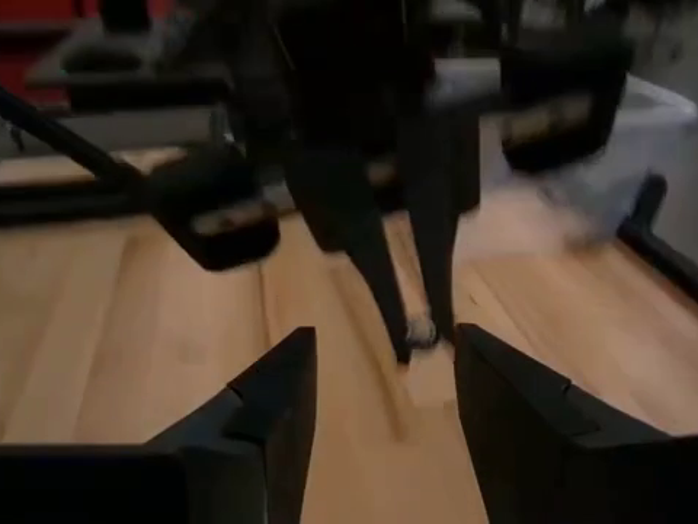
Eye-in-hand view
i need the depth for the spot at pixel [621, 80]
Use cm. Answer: Roughly 17.5 centimeters
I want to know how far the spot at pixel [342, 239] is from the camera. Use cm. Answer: Roughly 17.2 centimeters
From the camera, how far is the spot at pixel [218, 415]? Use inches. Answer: Roughly 2.5 inches
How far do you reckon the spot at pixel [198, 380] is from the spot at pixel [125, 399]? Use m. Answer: Roughly 0.051 meters
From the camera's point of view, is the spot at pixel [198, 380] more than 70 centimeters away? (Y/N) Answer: N
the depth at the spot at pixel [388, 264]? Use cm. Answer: Roughly 16.3 centimeters
